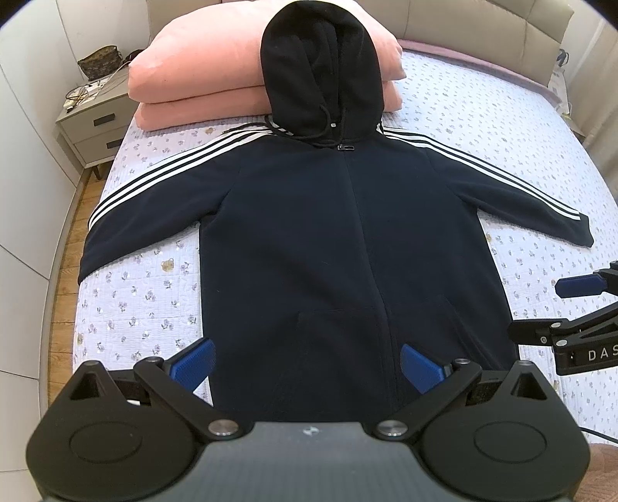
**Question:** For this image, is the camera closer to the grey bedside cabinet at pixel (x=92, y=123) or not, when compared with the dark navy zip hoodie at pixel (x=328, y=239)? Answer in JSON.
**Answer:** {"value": false}

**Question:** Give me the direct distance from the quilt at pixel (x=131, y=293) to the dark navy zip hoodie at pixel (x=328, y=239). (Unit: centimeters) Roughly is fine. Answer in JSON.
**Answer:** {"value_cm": 33}

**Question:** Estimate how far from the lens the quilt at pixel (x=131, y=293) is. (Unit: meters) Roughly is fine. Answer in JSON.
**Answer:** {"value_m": 0.39}

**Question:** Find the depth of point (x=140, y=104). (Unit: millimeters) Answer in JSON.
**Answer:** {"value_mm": 502}

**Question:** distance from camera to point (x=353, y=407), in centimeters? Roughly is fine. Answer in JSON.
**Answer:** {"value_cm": 34}

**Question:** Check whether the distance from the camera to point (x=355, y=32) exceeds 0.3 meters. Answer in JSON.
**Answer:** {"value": true}

